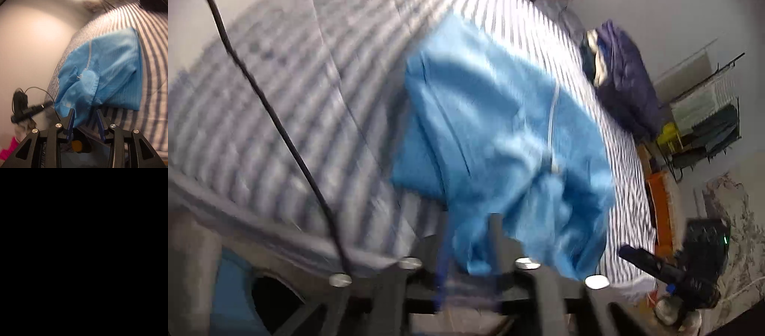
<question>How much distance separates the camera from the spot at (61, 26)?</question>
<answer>26.6 inches.</answer>
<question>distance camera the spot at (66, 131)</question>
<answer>2.7 inches.</answer>
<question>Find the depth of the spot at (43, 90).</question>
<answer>21.3 inches.</answer>
